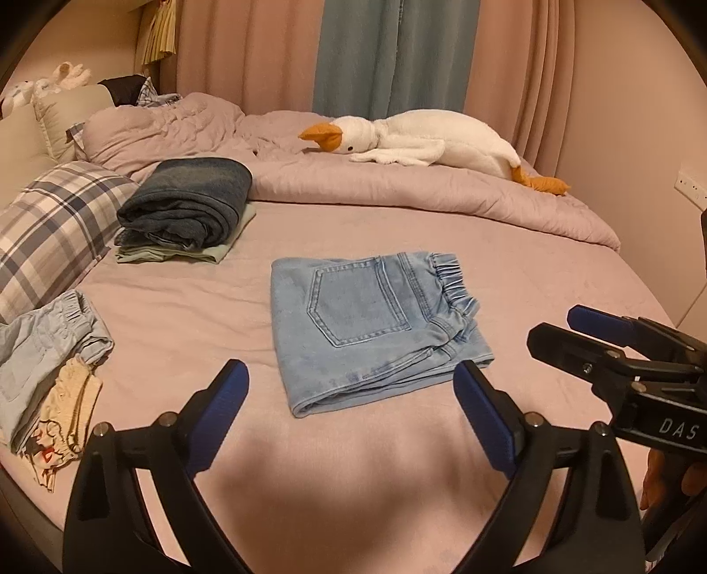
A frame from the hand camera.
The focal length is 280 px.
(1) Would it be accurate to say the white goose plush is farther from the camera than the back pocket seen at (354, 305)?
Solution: yes
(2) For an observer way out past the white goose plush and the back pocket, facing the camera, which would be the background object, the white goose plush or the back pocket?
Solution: the back pocket
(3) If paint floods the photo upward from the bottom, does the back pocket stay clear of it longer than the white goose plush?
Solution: no
